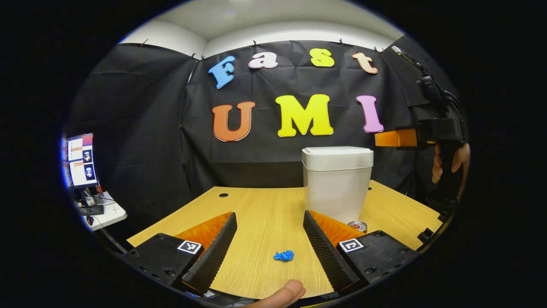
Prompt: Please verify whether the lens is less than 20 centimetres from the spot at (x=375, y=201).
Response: No

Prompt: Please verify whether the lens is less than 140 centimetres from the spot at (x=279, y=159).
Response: Yes

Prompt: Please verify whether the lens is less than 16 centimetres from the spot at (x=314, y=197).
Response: No

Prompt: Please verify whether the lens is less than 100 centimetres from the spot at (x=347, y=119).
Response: Yes

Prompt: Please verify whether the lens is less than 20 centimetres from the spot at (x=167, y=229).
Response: No

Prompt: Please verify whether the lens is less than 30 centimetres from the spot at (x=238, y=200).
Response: No

